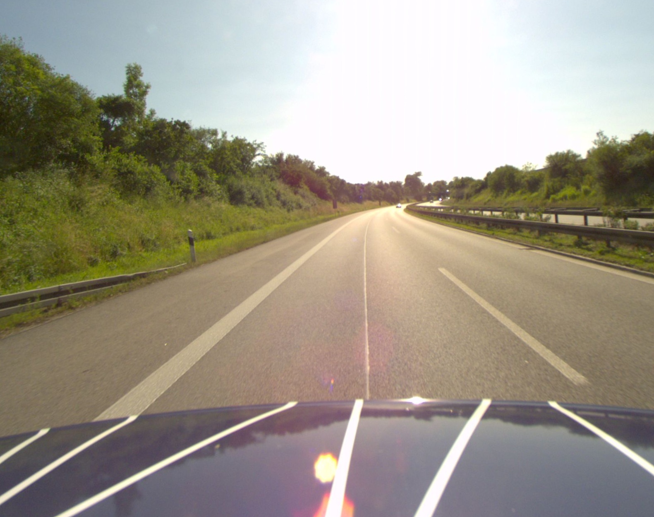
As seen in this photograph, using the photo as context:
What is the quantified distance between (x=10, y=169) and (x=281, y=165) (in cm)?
5253

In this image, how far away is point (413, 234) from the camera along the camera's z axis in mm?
20662

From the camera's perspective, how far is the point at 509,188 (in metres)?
69.3

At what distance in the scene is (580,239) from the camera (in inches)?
394

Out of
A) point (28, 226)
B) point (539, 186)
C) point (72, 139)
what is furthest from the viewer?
point (539, 186)

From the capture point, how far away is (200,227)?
71.5 feet

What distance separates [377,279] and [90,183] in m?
16.9

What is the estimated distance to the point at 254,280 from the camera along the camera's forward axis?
9.03 m

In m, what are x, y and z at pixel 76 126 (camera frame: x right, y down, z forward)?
(-10.74, -5.78, 16.70)

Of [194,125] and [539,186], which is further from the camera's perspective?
[539,186]

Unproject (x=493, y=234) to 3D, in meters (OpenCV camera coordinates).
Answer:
(7.61, -1.07, 16.43)

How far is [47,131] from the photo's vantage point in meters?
16.9

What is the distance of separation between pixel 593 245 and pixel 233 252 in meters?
11.9

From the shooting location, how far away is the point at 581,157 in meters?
46.7

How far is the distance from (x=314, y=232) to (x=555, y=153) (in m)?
46.1

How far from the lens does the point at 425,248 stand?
46.0ft

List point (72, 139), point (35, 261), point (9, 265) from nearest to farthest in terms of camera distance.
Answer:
point (9, 265), point (35, 261), point (72, 139)

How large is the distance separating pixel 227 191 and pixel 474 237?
21.2 metres

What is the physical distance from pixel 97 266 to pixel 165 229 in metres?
4.95

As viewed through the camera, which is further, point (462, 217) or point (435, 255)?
point (462, 217)

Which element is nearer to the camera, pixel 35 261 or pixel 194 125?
pixel 35 261

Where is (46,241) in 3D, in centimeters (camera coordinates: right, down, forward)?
(-830, -61, 1208)

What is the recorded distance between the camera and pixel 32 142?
55.8 feet
